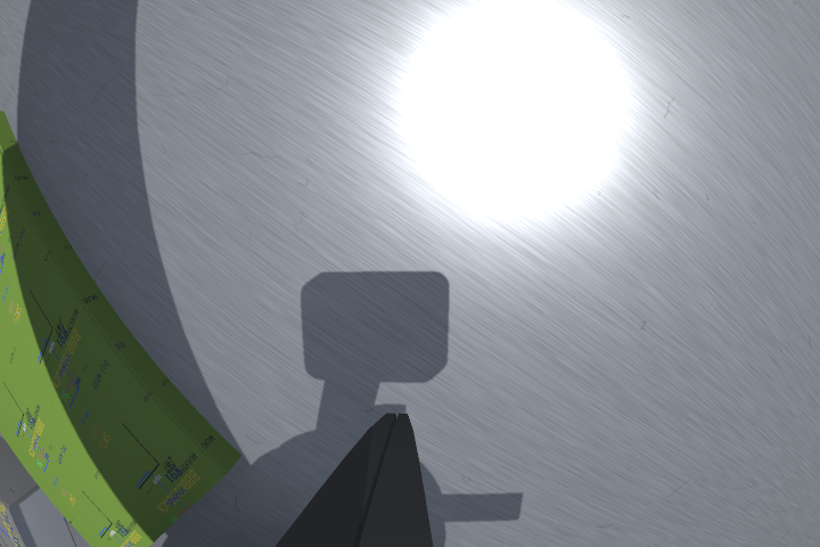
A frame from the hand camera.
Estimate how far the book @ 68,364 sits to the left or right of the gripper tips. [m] It comes to 0.126 m to the left.
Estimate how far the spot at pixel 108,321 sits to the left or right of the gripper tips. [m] It comes to 0.103 m to the left.
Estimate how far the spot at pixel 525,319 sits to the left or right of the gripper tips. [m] It comes to 0.035 m to the right.
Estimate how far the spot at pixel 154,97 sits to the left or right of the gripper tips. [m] It comes to 0.082 m to the left.
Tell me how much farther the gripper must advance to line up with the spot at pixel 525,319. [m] It's 0.009 m.
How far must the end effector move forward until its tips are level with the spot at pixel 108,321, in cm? Around 0.8 cm to go.
